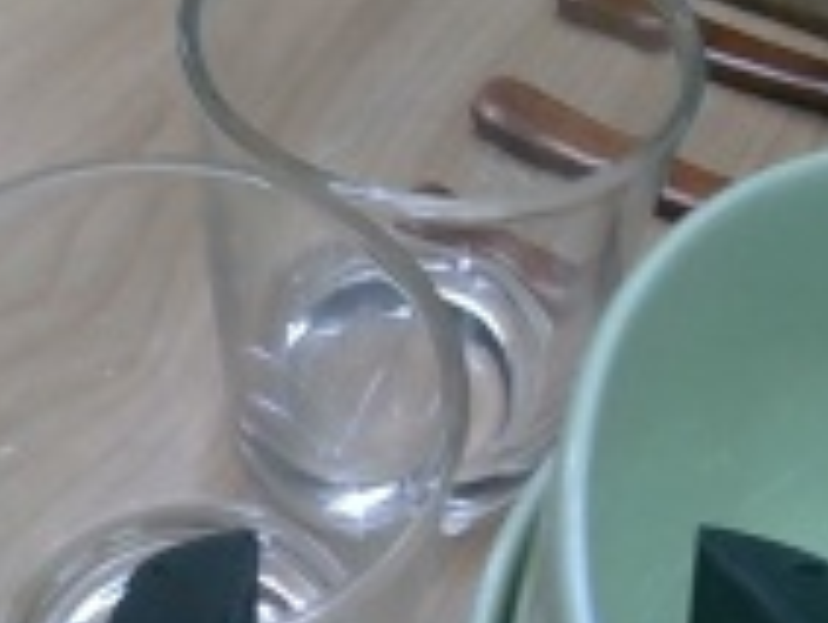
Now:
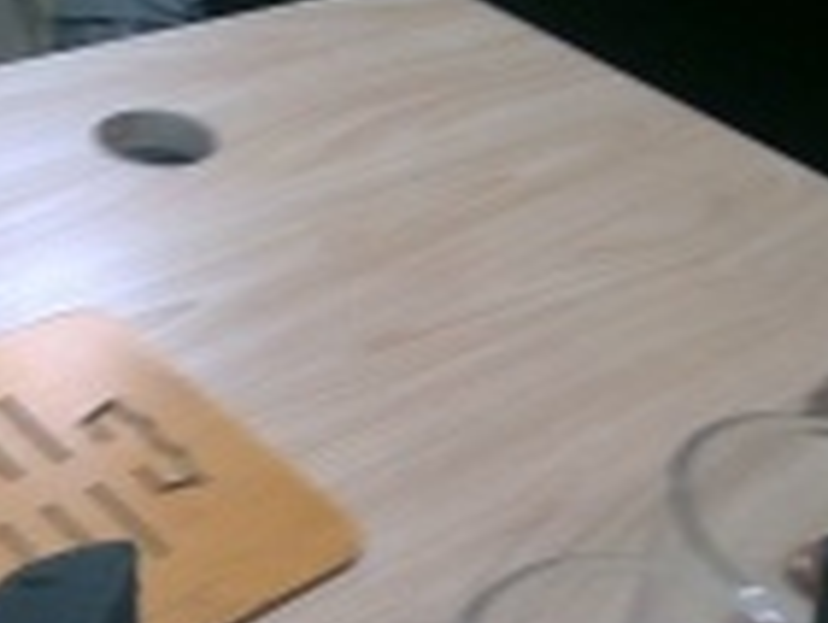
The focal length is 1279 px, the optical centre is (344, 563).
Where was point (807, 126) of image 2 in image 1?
out of view
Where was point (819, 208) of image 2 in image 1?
out of view
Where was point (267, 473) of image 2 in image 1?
out of view
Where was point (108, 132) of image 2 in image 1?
out of view
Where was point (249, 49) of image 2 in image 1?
out of view
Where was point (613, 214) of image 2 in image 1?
out of view
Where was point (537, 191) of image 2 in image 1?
out of view
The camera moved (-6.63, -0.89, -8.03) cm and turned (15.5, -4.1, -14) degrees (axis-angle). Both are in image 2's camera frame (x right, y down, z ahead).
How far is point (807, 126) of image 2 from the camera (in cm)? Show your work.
In image 1: out of view, so can't triangulate
Depth ≈ 135.4 cm
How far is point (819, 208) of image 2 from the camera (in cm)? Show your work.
In image 1: out of view, so can't triangulate
Depth ≈ 55.8 cm
